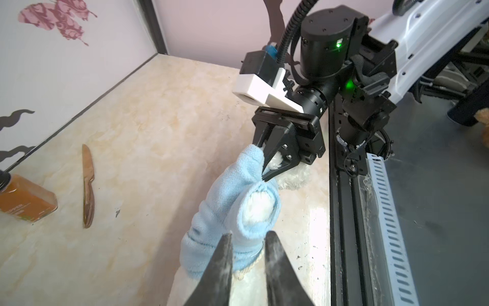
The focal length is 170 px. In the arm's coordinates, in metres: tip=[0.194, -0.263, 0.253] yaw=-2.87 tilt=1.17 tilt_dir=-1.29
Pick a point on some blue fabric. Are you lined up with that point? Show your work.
Blue fabric: pixel (218, 219)
Going straight down, the gripper lands at: (247, 281)
Gap right in the image ≈ -0.030 m
Gap up in the image ≈ 0.039 m
Image right, in the arm's axes = (cos(yaw), sin(yaw)) = (cos(-2.87), sin(-2.87)) = (-0.963, -0.268)
Image up, in the arm's axes = (-sin(yaw), cos(yaw)) = (0.268, -0.963)
Move = gap right × image right + gap up × image up = -0.030 × (-0.963, -0.268) + 0.039 × (0.268, -0.963) = (0.039, -0.030) m
Goal = tip + move = (0.194, -0.263) + (0.039, -0.030) = (0.233, -0.293) m
Distance to move = √(0.039² + (-0.030)²) = 0.049 m
Lined up (within 0.02 m)? 0.049 ≥ 0.02, so no
